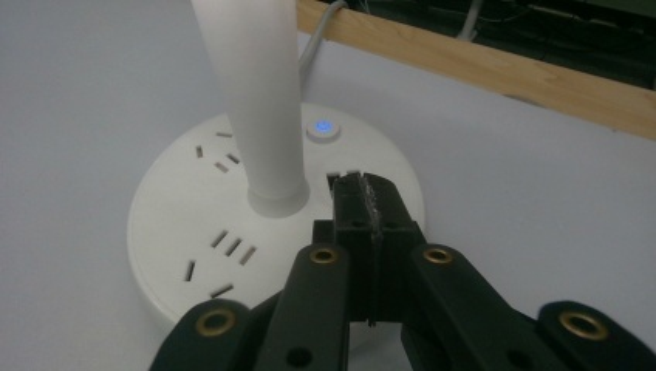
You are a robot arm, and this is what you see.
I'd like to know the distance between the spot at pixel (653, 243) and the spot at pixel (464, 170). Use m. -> 0.089 m.
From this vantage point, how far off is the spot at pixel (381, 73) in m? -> 0.237 m.
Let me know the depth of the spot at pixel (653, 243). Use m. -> 0.156 m.
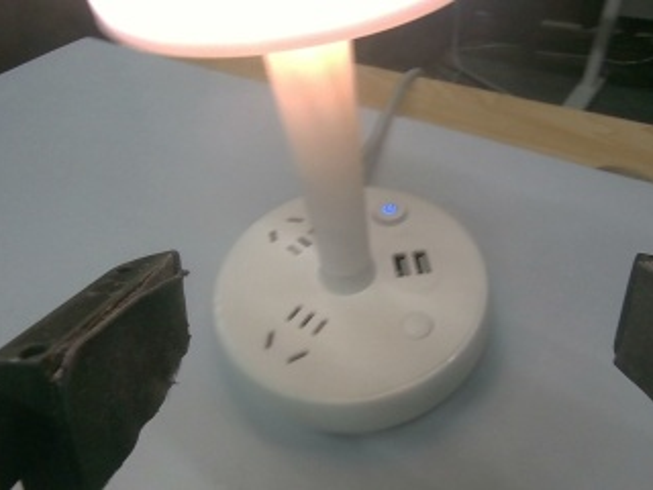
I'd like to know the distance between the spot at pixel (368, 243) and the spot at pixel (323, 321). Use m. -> 0.034 m.
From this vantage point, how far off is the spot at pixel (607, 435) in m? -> 0.154 m.
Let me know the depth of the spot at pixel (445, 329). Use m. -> 0.161 m.
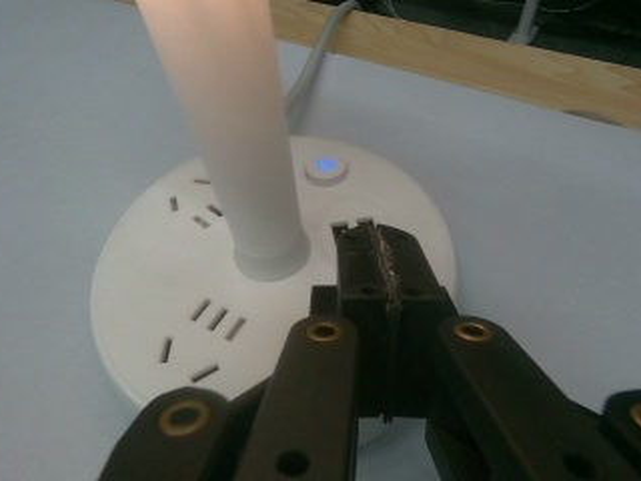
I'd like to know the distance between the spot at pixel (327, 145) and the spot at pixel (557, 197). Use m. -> 0.103 m.
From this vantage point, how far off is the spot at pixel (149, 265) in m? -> 0.138 m.
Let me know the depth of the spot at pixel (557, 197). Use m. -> 0.185 m.
